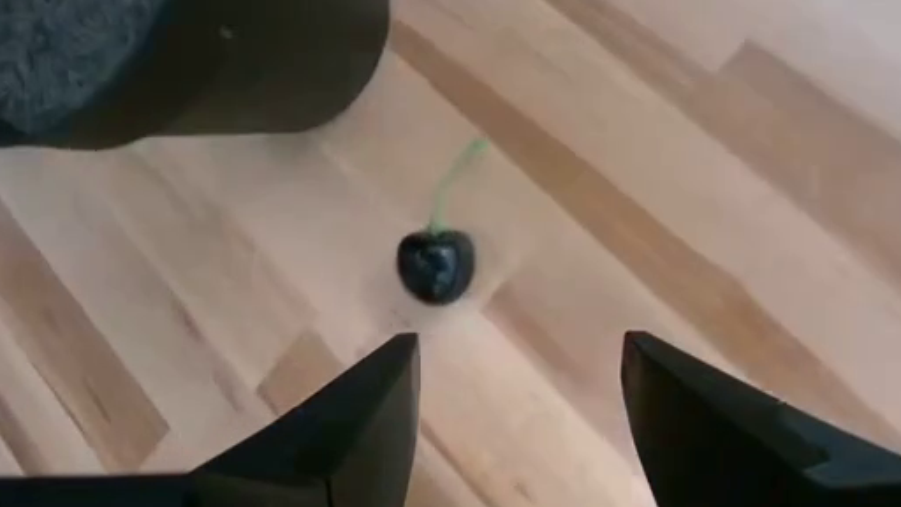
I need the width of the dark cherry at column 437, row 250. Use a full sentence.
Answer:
Edge to edge, the dark cherry at column 437, row 250 spans 0.9 inches.
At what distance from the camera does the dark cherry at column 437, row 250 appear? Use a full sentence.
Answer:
The distance from the camera to the dark cherry at column 437, row 250 is 6.9 inches.
